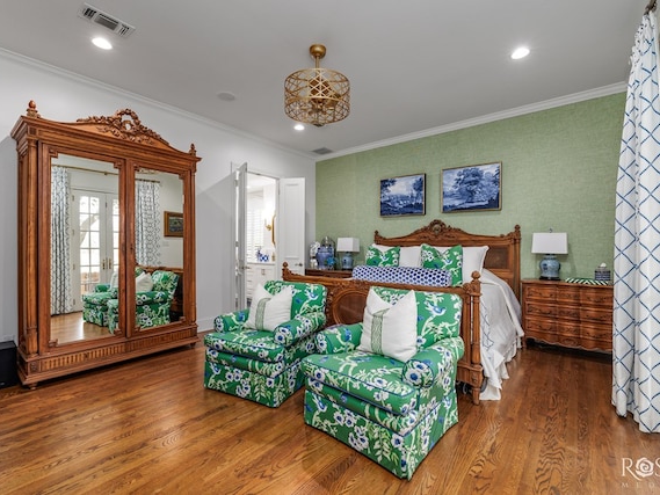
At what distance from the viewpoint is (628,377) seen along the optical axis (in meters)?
2.28

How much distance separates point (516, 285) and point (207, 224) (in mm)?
3971

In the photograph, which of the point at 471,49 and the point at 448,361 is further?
the point at 471,49

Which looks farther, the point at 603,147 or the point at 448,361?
the point at 603,147

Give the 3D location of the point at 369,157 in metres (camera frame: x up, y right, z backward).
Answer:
(1.47, 0.64, -5.43)

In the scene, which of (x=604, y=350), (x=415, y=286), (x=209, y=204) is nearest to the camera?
(x=415, y=286)

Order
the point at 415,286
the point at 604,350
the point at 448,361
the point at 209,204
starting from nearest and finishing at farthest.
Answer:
1. the point at 448,361
2. the point at 415,286
3. the point at 604,350
4. the point at 209,204

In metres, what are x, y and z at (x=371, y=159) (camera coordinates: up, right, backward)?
(1.43, 0.67, -5.41)

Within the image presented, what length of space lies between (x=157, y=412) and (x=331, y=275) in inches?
123

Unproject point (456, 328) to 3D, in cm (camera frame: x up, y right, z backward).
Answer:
(-55, 85, -227)

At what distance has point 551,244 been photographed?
3646 mm

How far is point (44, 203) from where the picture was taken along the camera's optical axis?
108 inches

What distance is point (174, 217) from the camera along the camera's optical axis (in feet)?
11.9

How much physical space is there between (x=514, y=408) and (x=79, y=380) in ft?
11.6

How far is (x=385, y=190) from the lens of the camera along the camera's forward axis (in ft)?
17.0

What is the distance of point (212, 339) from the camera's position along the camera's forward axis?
2.61 metres

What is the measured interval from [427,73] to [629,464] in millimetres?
3226

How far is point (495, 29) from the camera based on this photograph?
2.56 metres

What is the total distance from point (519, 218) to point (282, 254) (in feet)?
10.5

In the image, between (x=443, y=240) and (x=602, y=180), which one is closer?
(x=602, y=180)

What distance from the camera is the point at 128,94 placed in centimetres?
362

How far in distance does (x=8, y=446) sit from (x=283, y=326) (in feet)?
5.66

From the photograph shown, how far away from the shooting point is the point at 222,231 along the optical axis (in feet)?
15.0
